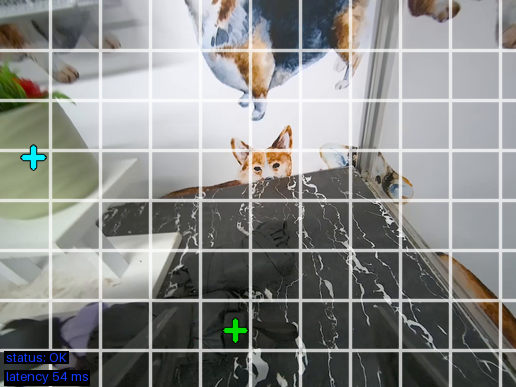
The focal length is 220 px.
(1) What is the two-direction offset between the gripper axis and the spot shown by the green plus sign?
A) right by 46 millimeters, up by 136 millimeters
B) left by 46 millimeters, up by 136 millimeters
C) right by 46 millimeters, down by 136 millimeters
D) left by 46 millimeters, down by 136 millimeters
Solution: D
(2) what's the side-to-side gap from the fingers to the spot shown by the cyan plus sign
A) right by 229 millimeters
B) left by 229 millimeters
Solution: B
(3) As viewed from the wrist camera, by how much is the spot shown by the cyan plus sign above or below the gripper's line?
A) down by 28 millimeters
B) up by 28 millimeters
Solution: B
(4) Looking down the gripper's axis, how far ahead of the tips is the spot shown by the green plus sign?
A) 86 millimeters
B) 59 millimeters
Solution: A
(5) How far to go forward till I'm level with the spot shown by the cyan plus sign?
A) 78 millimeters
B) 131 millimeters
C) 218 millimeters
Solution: B
